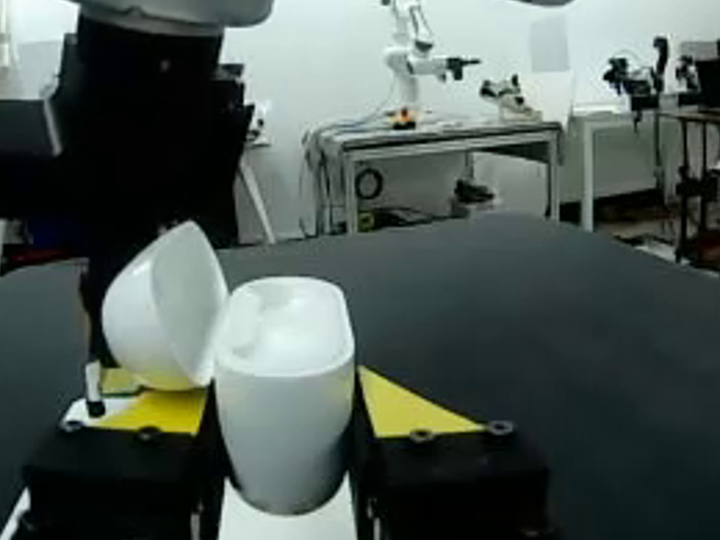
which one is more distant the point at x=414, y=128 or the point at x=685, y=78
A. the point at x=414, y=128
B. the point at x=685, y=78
B
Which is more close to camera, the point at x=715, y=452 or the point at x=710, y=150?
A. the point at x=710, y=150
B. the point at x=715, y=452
B
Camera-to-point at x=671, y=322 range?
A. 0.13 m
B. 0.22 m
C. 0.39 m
C
